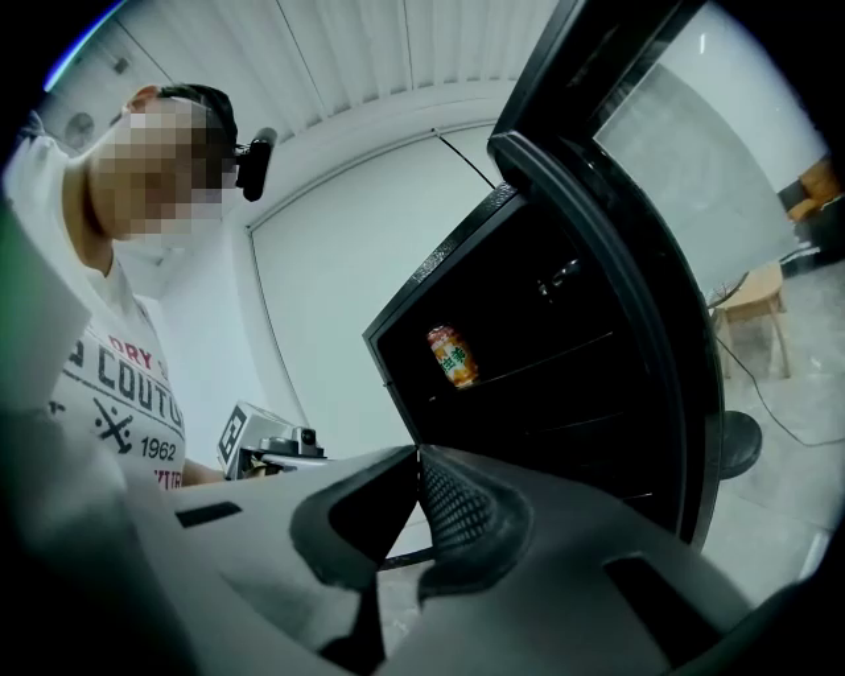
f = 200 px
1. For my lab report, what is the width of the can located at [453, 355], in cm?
5.4 centimetres
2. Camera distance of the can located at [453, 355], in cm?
I'd say 32.2 centimetres.
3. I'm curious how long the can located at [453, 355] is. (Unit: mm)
109 millimetres, roughly.
